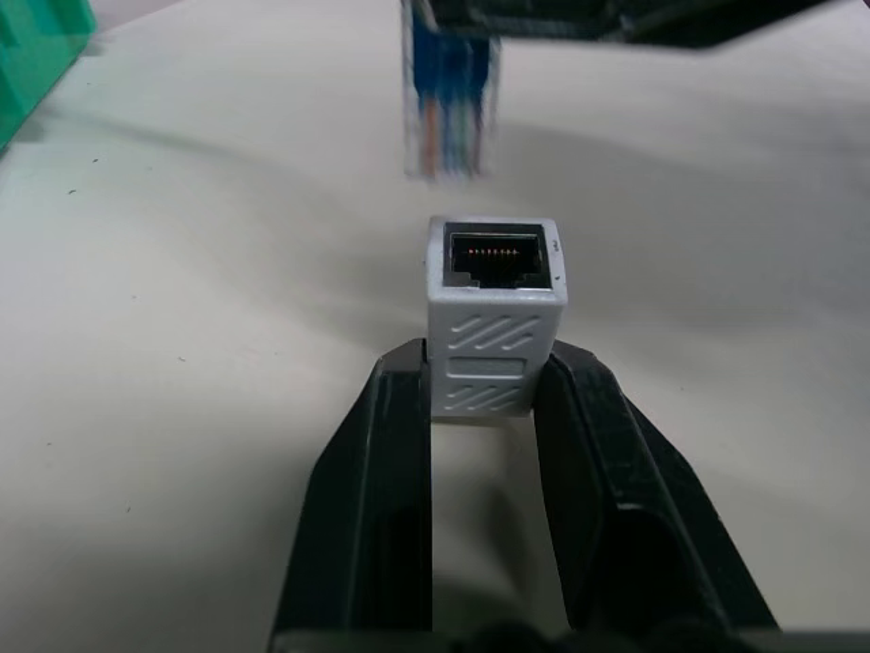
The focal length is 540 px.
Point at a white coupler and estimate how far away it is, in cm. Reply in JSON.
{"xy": [491, 310], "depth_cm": 8.0}
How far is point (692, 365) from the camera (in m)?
0.116
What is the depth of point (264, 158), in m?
0.173
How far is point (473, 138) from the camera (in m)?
0.075
